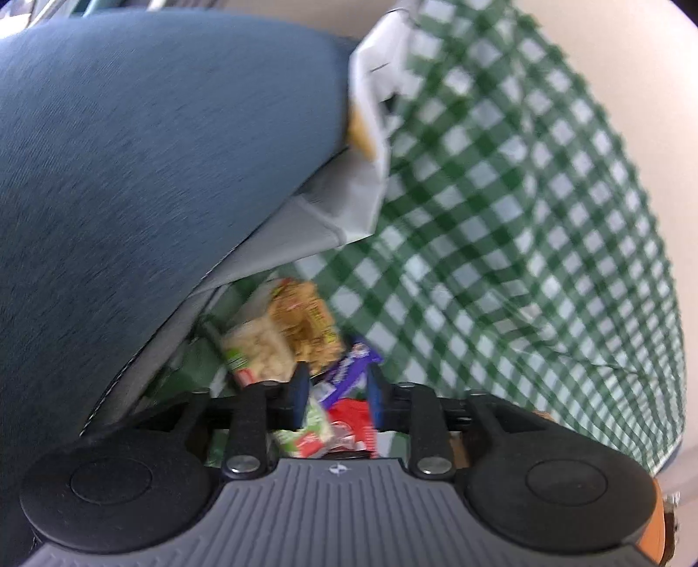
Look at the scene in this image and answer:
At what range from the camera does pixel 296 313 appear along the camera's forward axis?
0.853ft

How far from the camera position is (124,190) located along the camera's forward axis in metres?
0.089

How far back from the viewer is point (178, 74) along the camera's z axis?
0.364 feet

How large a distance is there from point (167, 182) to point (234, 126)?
56 mm

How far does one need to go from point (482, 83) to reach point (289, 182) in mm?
293

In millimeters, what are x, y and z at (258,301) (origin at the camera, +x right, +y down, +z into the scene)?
(-65, 8, 251)

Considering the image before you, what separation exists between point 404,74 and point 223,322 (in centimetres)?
31.5

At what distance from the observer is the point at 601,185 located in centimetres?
37.7

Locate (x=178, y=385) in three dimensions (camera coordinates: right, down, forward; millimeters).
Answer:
(-102, 59, 179)

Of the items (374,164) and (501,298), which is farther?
(501,298)

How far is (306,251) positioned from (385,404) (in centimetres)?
21.9

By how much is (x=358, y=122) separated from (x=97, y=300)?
0.871ft

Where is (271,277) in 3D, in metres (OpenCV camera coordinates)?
(-0.065, -0.013, 0.302)

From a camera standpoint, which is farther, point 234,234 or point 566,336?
point 566,336

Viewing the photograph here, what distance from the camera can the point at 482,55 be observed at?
0.956ft

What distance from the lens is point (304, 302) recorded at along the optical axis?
0.872 ft

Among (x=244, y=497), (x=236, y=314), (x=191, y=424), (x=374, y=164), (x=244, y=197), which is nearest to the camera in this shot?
(x=244, y=497)

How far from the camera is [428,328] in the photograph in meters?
0.439

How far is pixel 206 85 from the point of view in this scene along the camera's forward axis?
0.124 m

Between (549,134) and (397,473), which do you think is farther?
(549,134)

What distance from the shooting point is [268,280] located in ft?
0.919

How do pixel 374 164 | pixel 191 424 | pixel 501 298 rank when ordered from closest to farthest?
pixel 191 424 → pixel 374 164 → pixel 501 298

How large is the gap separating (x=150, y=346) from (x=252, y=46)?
21.3cm
